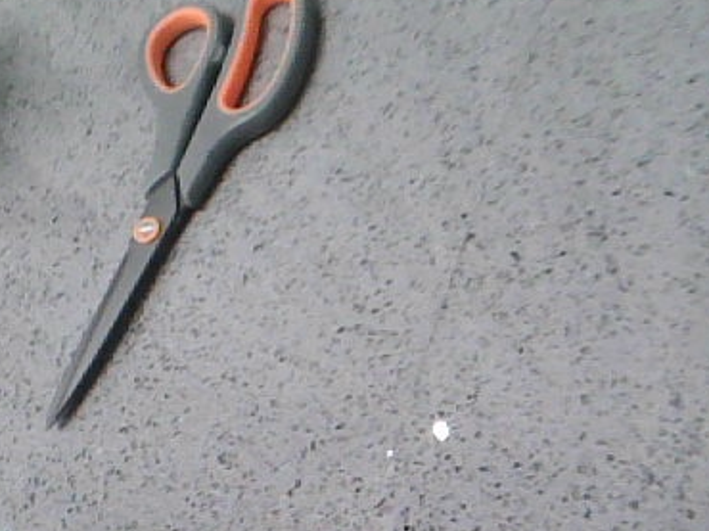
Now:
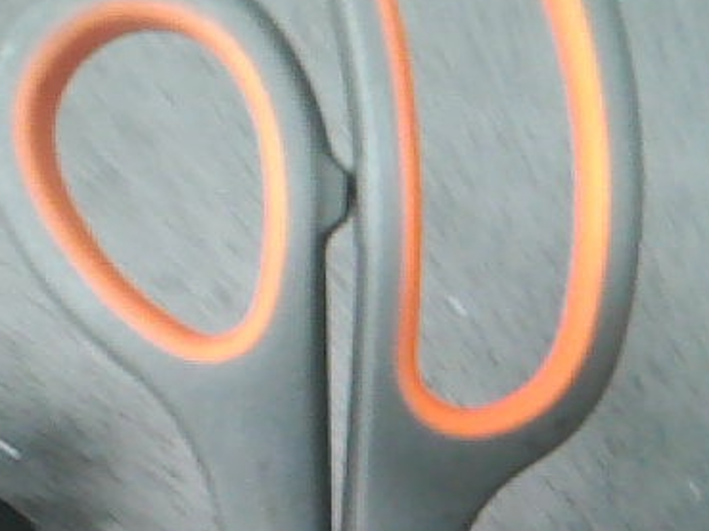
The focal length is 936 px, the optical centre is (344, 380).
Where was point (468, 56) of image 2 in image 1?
out of view
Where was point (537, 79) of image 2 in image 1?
out of view
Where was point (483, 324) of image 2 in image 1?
out of view
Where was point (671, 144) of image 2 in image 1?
out of view
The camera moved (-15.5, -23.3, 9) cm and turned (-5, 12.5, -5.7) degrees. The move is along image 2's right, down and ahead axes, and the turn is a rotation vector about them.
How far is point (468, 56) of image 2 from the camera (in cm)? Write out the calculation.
In image 1: out of view, so can't triangulate
Depth ≈ 32.7 cm
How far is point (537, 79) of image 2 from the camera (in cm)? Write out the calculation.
In image 1: out of view, so can't triangulate
Depth ≈ 32.1 cm
